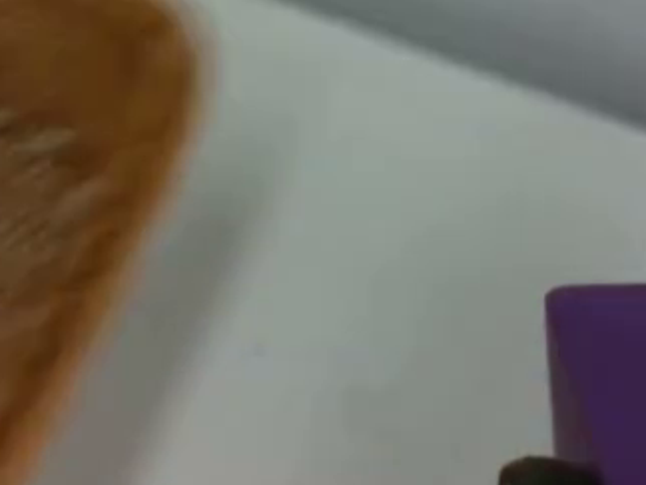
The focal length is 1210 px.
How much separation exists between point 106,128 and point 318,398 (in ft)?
0.485

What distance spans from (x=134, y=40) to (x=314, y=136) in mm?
141

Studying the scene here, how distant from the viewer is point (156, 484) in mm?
495

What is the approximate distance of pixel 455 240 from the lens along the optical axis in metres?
0.569

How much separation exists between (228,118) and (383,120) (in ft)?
0.255

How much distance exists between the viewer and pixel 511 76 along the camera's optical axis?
2.179 feet

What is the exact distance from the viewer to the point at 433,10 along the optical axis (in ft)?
2.118

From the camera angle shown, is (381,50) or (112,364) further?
(381,50)

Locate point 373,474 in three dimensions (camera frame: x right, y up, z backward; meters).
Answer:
(0.021, -0.095, -0.503)

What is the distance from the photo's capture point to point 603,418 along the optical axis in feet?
0.398

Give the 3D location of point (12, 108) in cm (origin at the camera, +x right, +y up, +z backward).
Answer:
(-14.0, 6.0, -54.4)

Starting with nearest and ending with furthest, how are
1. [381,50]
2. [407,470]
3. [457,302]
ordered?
[407,470] → [457,302] → [381,50]

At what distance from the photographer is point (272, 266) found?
55.5 cm

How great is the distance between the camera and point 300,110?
23.87 inches

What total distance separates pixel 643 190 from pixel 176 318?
0.233 metres

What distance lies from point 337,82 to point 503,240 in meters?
0.120

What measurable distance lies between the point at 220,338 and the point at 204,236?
0.054 m

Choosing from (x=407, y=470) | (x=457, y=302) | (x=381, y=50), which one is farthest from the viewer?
(x=381, y=50)

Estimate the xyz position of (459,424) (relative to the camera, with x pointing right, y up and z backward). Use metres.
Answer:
(0.058, -0.077, -0.518)

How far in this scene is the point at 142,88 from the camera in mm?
488

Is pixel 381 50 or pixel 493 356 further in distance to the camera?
pixel 381 50

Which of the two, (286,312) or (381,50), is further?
(381,50)

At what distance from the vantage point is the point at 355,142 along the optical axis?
597 mm
